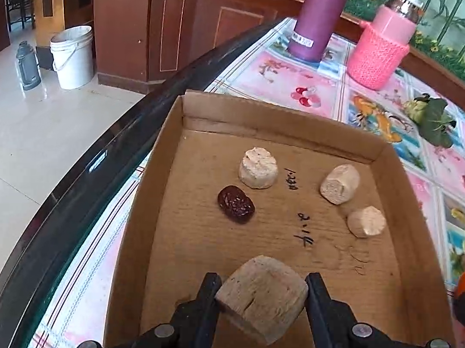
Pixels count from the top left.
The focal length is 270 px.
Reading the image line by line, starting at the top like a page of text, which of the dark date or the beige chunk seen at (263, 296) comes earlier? The dark date
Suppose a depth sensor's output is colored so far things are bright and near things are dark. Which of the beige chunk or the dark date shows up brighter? The dark date
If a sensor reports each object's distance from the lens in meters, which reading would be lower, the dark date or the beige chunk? The beige chunk
